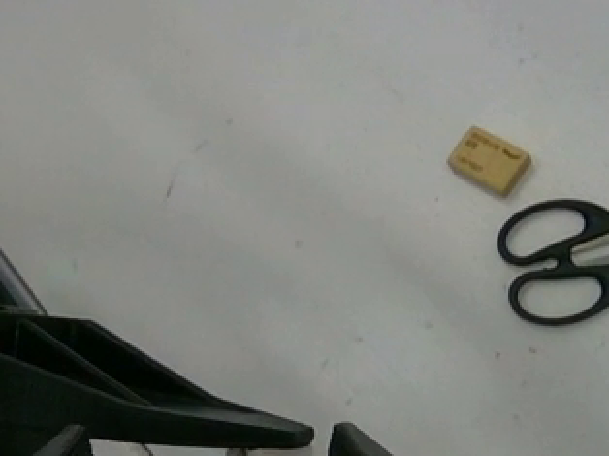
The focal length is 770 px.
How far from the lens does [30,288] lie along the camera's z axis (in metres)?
0.498

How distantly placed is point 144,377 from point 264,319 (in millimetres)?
222

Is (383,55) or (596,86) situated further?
(383,55)

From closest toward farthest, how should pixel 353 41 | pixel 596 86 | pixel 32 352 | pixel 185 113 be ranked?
pixel 32 352 < pixel 596 86 < pixel 353 41 < pixel 185 113

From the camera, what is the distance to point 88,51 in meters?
0.531

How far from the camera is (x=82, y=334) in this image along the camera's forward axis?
21.0 centimetres

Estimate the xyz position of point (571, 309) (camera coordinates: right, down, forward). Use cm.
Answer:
(12.1, 3.8, 36.2)

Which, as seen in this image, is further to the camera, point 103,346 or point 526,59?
point 526,59

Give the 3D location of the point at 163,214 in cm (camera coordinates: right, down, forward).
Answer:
(-8.7, -0.8, 46.9)

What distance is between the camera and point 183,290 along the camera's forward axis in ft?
1.471

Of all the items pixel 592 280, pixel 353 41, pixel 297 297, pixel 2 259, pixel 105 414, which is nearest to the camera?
pixel 105 414

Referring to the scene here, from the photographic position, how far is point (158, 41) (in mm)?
507

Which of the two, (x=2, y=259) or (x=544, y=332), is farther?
(x=2, y=259)

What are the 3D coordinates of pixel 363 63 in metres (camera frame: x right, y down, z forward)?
(0.031, -0.089, 0.441)

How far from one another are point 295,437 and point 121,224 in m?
0.332

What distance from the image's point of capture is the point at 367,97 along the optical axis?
0.434m

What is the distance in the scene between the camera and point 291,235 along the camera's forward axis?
430 mm

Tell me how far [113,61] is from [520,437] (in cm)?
35.0

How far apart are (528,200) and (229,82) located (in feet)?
0.632

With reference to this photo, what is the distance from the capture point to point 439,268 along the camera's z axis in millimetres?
392

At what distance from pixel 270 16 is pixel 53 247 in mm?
202

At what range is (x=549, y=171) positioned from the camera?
0.384 meters

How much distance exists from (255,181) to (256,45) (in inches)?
3.35
